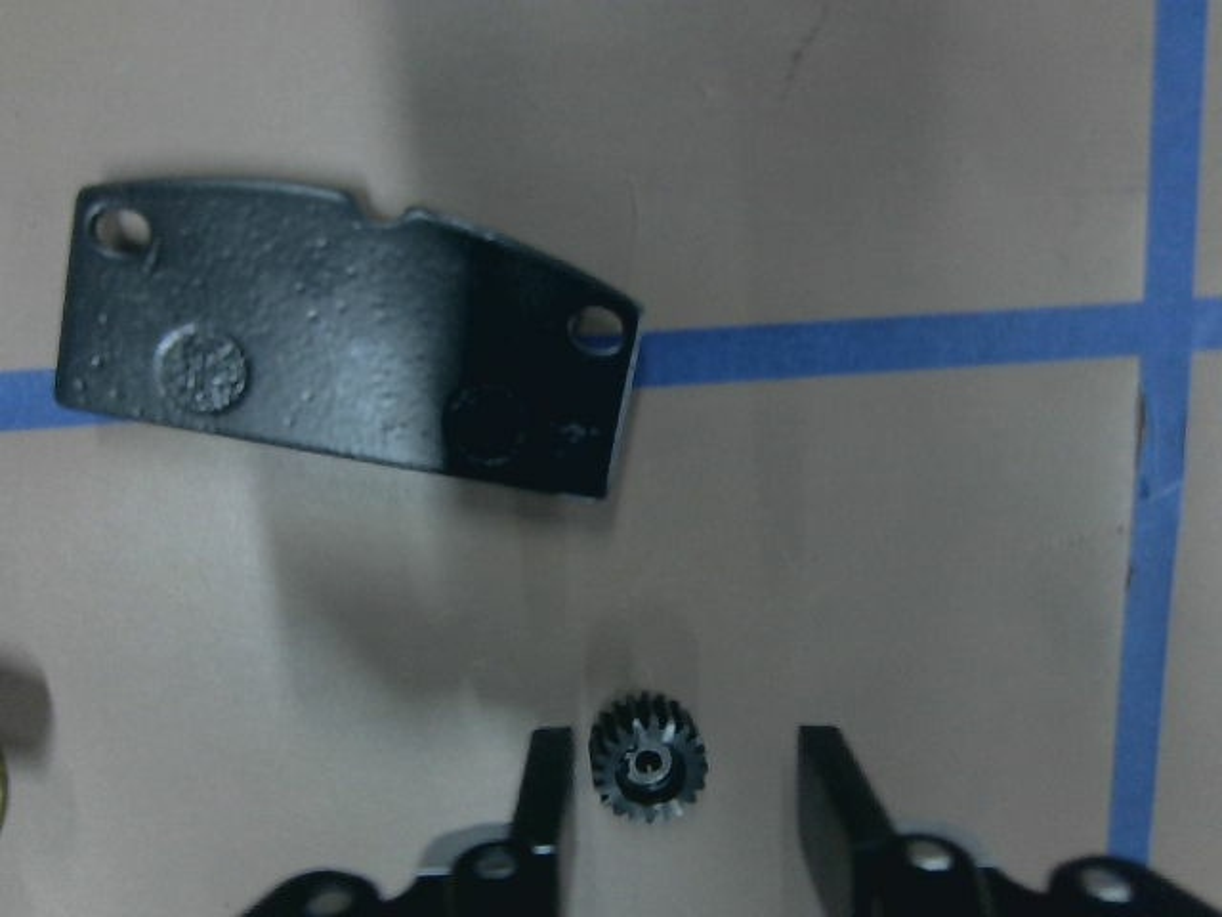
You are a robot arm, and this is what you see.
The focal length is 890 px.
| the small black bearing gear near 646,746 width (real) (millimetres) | 21 |
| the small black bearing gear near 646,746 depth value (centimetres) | 16.6 |
